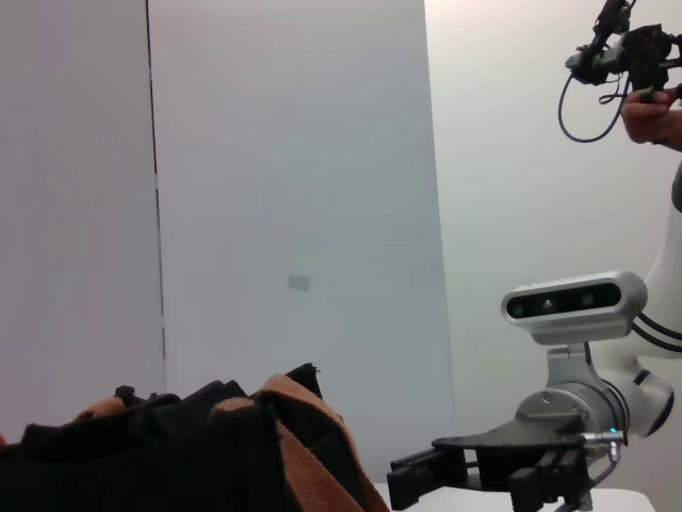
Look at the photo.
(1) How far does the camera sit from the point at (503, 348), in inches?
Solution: Approximately 68.8 in.
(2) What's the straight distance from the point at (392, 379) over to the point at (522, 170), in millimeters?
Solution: I get 1058 mm.
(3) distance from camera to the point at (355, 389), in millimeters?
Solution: Estimated at 875 mm.
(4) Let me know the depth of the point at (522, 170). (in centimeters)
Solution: Depth: 175.1 cm.
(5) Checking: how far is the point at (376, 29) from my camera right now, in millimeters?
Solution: The depth is 888 mm.
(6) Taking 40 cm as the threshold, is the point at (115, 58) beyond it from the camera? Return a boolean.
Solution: True
